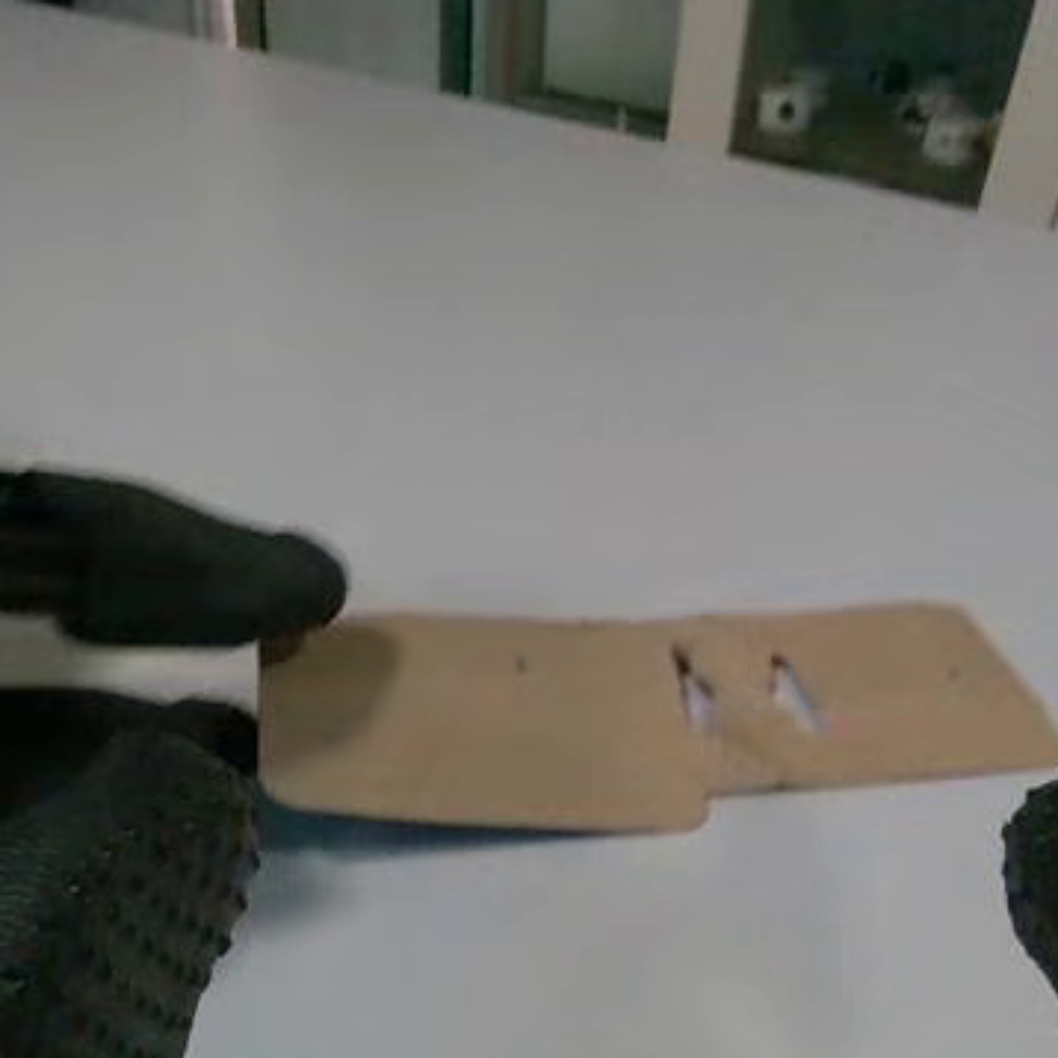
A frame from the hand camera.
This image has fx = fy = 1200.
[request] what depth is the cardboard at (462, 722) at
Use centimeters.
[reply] about 22.3cm
